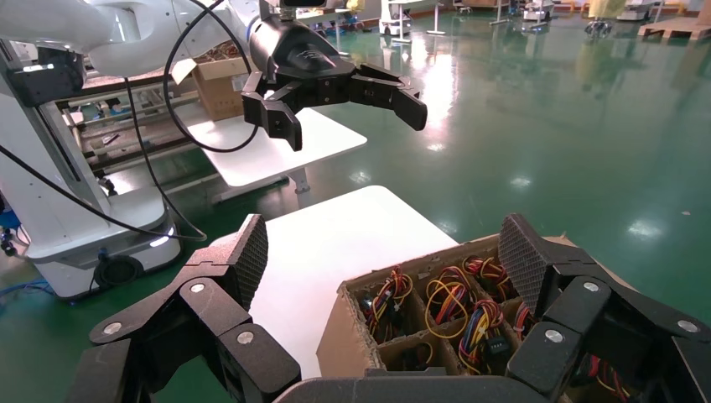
Distance of the spot at pixel (541, 168) from the lens in feet?
Answer:
7.8 feet
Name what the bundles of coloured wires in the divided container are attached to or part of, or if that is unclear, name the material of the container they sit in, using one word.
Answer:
Cardboard
Verify: the spot at pixel (100, 255) has smaller depth from the camera than the spot at pixel (660, 44). (Y/N)
Answer:
Y
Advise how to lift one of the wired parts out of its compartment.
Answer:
Grip the body gently, avoid snagging wires.
What is the depth value of the low white stand @ (335, 243) in feet?
Answer:
3.2 feet
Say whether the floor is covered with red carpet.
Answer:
No, the floor is smooth, shiny and green.
the depth at the spot at pixel (209, 193) in feet?
Answer:
7.9 feet
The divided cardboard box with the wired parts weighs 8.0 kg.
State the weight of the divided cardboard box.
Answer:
The divided cardboard box weighs 8.0 kg.
